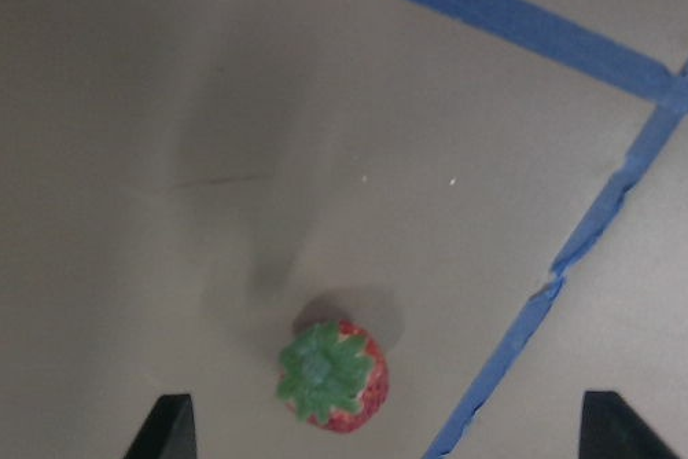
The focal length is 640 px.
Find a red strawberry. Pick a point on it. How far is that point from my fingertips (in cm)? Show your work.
Where the fingertips would meet: pixel (385, 407), depth ~ 15.9 cm
Red strawberry: pixel (335, 375), depth ~ 17.3 cm
Ahead = object depth - fingertip depth = 17.3 - 15.9 = 1.4 cm
Right of the fingertips ~ -1.2 cm
Down from the fingertips ~ -0.5 cm
Total distance = sqrt(ahead**2 + right**2 + down**2) = sqrt(1.4**2 + (-1.2)**2 + (-0.5)**2) = 1.9 cm
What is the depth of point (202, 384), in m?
0.201
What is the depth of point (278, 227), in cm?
17.4
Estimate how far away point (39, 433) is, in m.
0.201
